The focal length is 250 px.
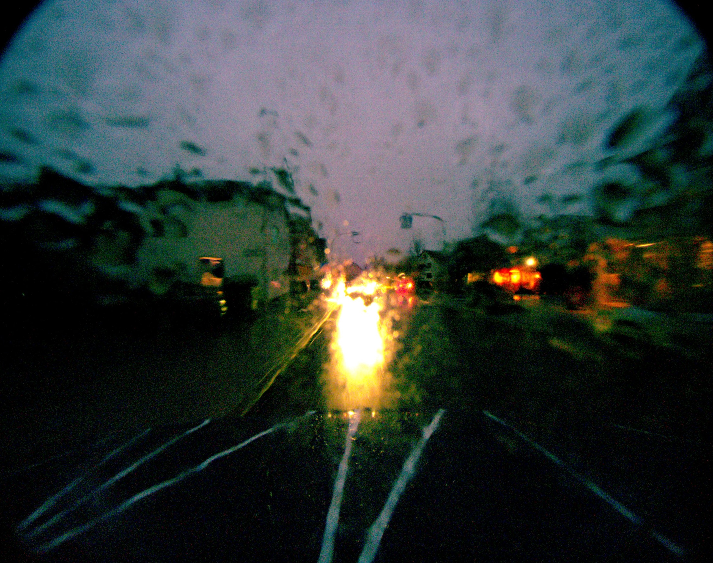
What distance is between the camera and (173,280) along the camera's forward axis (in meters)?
14.9

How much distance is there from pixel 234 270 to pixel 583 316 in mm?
17839

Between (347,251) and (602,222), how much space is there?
644 inches

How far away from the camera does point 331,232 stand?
22132 millimetres

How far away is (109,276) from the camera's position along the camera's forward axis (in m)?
14.3

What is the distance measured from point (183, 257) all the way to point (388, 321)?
41.9ft

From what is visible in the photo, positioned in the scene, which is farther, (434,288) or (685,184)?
(434,288)

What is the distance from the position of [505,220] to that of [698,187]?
5.34m

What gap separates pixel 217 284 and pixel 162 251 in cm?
753

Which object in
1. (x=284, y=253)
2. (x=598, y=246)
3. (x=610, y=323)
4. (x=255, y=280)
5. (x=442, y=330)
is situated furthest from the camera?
(x=284, y=253)

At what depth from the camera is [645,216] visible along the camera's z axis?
366 inches

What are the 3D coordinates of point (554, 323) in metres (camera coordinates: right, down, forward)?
(7.04, 1.39, 8.94)

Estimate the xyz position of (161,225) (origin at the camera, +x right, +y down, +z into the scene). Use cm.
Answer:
(-1144, -344, 1461)

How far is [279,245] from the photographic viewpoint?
60.9 ft

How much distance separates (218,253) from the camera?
14.9 m

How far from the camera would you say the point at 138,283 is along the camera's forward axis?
14.4 m

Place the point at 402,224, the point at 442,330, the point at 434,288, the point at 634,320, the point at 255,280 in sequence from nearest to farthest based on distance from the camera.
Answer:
the point at 634,320 < the point at 442,330 < the point at 255,280 < the point at 402,224 < the point at 434,288

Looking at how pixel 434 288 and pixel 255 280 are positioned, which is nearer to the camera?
pixel 255 280

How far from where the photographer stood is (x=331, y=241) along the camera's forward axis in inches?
880

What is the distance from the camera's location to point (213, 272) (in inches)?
393

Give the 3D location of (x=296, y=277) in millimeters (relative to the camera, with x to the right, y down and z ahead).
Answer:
(-6796, -737, 27576)

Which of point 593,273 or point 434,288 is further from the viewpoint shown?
point 434,288

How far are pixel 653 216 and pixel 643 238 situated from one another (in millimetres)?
1296
